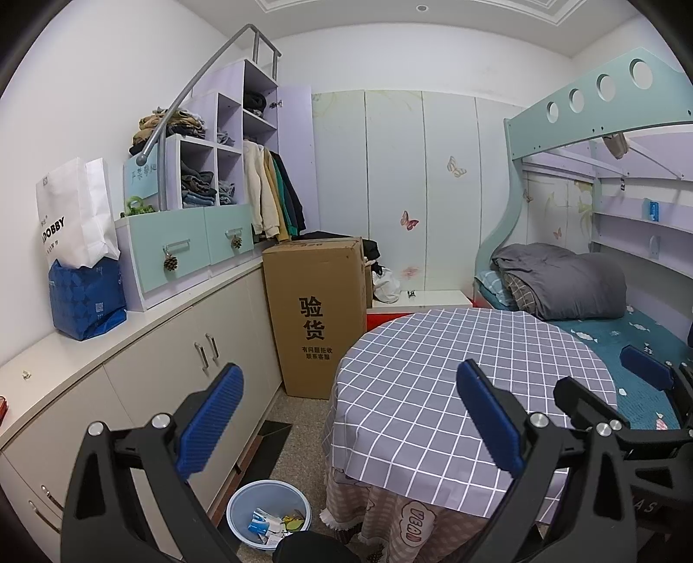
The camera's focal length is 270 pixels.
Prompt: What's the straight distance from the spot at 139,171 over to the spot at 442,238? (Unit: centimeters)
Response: 182.1 cm

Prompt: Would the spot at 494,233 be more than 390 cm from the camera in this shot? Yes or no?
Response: no

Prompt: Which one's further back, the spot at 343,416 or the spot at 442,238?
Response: the spot at 442,238

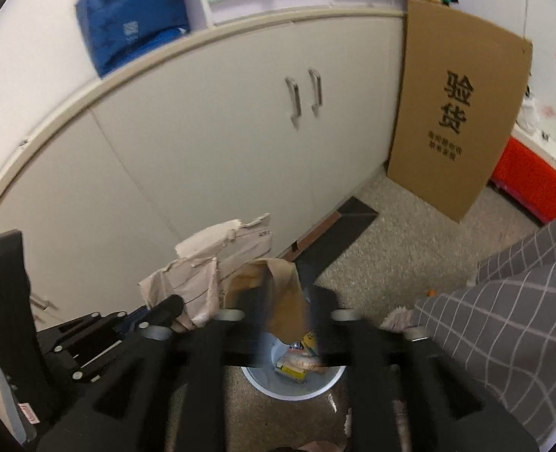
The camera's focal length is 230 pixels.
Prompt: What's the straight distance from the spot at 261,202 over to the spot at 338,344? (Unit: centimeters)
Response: 53.3 cm

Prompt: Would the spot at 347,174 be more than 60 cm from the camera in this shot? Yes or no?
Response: yes

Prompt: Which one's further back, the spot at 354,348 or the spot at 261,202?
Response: the spot at 261,202

